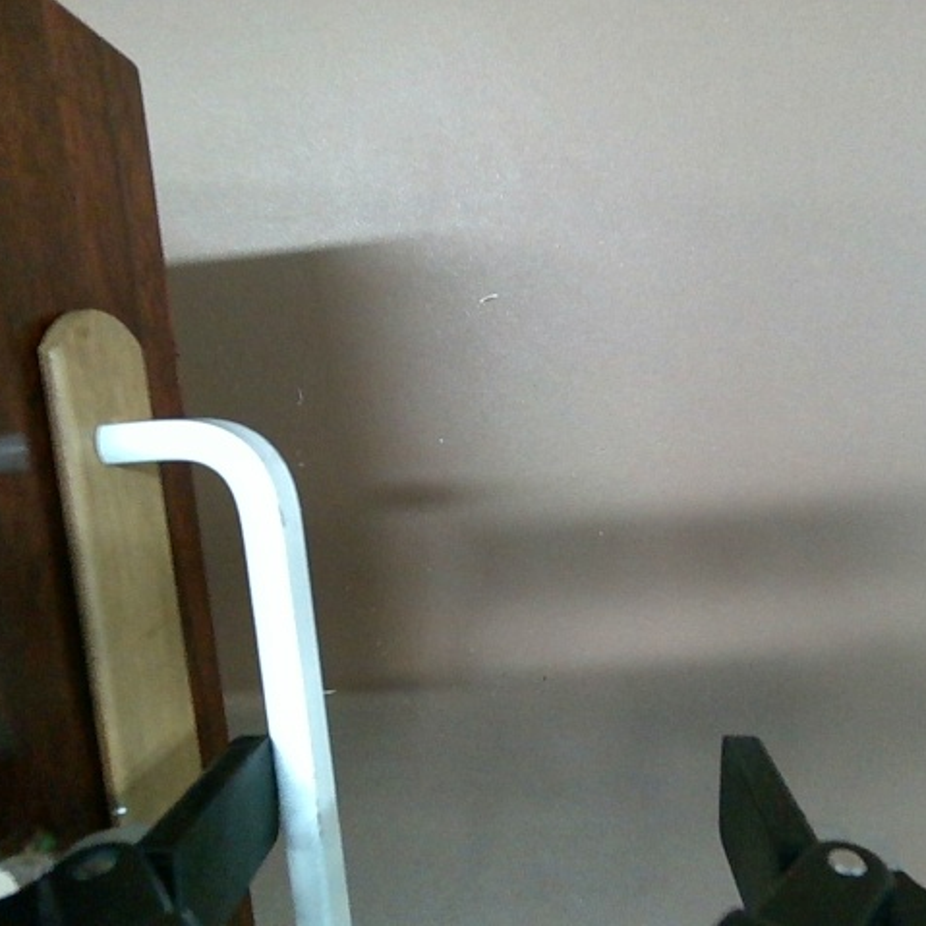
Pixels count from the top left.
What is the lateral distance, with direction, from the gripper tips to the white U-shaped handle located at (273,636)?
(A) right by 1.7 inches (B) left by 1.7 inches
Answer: B
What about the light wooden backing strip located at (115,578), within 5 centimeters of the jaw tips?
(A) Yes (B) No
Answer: B
